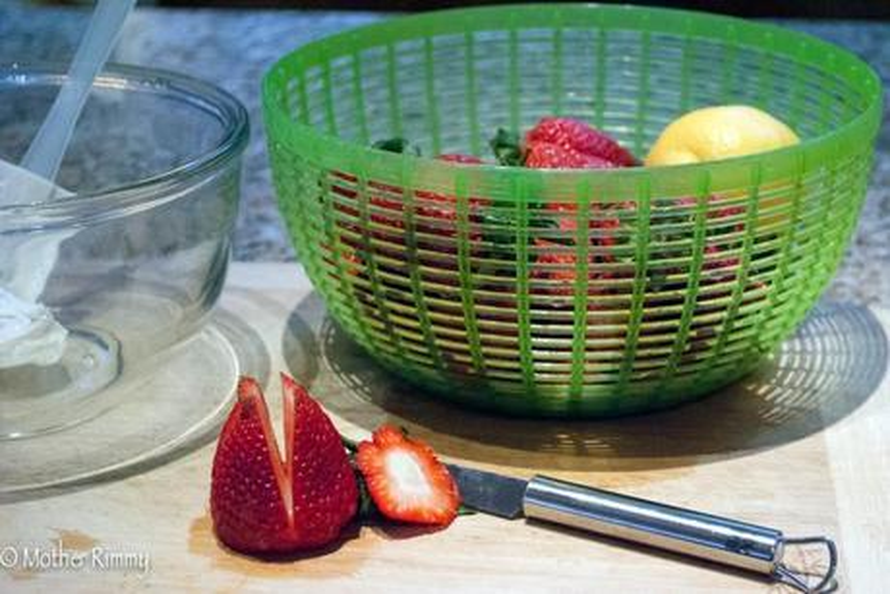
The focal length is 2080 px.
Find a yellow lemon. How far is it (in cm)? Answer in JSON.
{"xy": [720, 136], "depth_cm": 76.8}
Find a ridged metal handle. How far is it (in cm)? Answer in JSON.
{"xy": [654, 525], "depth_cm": 65.6}
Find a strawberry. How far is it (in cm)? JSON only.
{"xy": [275, 480], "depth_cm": 64.9}
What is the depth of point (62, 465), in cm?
72.3
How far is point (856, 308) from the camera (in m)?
0.83
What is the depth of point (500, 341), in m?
0.71
